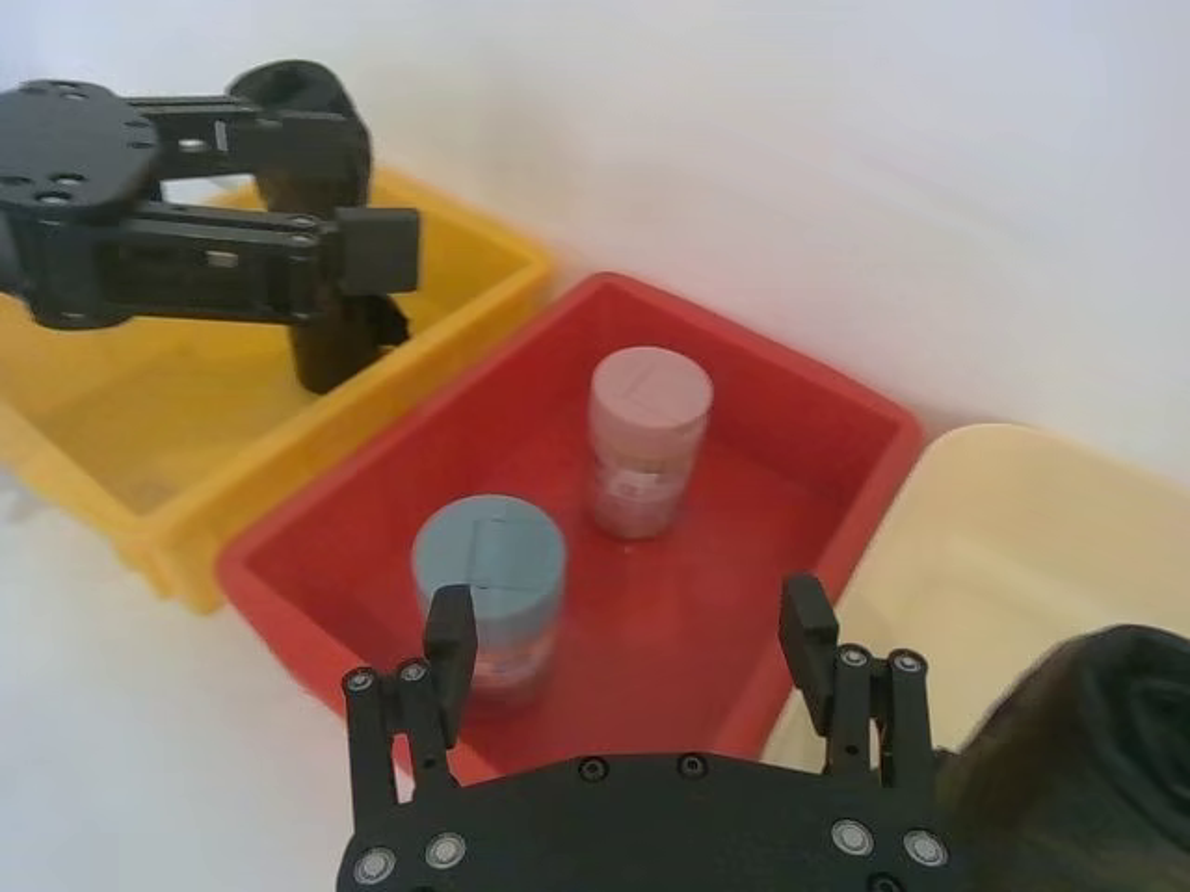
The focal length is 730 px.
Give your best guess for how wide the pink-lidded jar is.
About 1.8 inches, judging by the image.
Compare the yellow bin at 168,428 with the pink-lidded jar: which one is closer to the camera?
That would be the pink-lidded jar.
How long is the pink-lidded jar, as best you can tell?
3.5 inches or so.
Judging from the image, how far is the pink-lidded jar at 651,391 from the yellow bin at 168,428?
Just about 9.9 inches.
